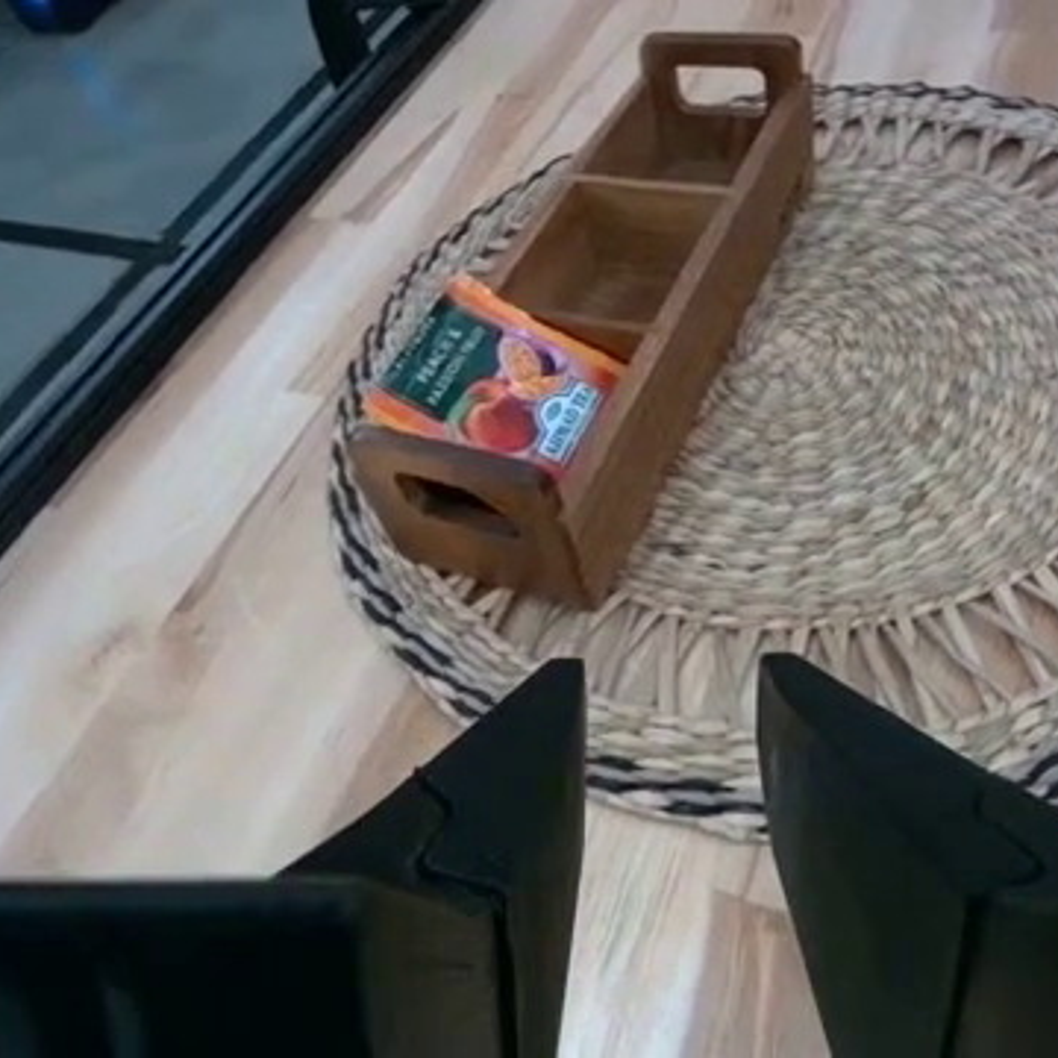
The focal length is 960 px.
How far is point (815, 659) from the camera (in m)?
0.292
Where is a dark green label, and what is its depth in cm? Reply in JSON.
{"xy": [445, 362], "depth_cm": 30.8}
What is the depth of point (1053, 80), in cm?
44.9
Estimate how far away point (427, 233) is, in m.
0.471
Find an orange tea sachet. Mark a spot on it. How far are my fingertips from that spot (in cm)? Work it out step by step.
Where the fingertips would meet: at (678, 704), depth ≈ 11.0 cm
Orange tea sachet: at (498, 383), depth ≈ 30.9 cm
Ahead = object depth - fingertip depth = 30.9 - 11.0 = 19.9 cm
Right of the fingertips ≈ -4.0 cm
Down from the fingertips ≈ -6.9 cm
Total distance = sqrt(ahead^2 + right^2 + down^2) = sqrt(19.9^2 + (-4.0)^2 + (-6.9)^2) = 21.4 cm
